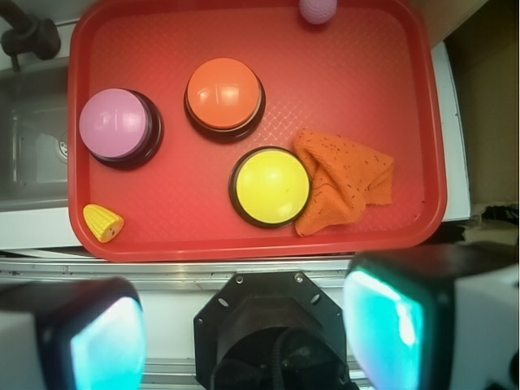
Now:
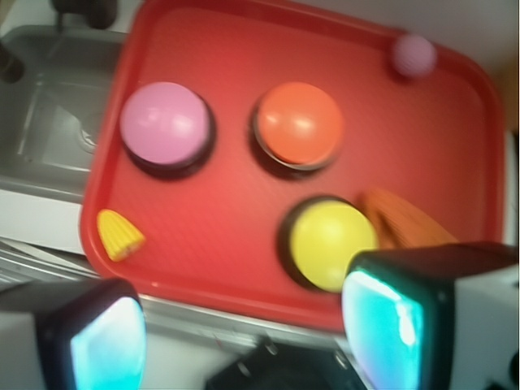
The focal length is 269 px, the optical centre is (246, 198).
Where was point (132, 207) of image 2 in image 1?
[109, 197]
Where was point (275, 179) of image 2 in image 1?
[218, 145]
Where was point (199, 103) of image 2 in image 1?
[137, 99]
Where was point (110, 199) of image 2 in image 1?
[91, 195]
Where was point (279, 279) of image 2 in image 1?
[240, 227]
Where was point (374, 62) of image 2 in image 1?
[286, 20]
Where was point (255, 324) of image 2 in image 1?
[227, 267]
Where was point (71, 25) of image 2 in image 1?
[25, 63]
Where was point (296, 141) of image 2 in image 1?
[222, 109]
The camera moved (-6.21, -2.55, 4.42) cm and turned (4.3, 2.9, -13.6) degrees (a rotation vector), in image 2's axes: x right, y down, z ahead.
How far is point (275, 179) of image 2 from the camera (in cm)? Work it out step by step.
Match in image 1: (218, 145)
Lens distortion: small
With the camera's turn undone = (218, 145) rotated by (-4.3, -2.9, 13.6) degrees = (216, 159)
Disparity in x = 216 − 275 = -59 px
Pixels from centre = 216 − 246 = -30 px
Depth = (focal length × move right − pixels from centre × move ahead) ÷ disparity = (269 × (-6.21) − (-30) × 4.42) ÷ (-59) = (-1670.49 − (-132.6)) ÷ (-59) = -1537.89 ÷ (-59) = 26.1 cm
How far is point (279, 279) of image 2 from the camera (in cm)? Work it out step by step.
Match in image 1: (240, 227)
Lens distortion: small
With the camera's turn undone = (240, 227) rotated by (-4.3, -2.9, 13.6) degrees = (217, 244)
Disparity in x = 217 − 279 = -62 px
Pixels from centre = 217 − 246 = -29 px
Depth = (focal length × move right − pixels from centre × move ahead) ÷ disparity = (269 × (-6.21) − (-29) × 4.42) ÷ (-62) = (-1670.49 − (-128.18)) ÷ (-62) = -1542.31 ÷ (-62) = 24.9 cm
